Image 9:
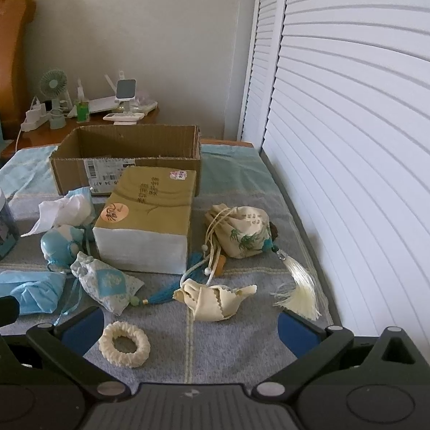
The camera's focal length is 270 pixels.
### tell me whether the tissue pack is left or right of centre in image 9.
left

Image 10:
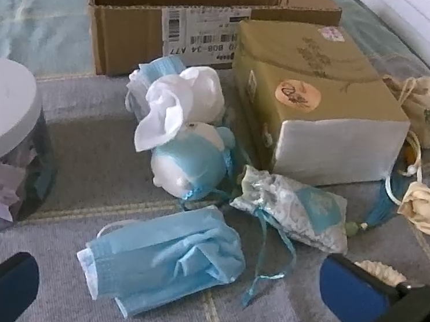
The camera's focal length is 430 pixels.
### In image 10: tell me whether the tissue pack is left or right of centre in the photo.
right

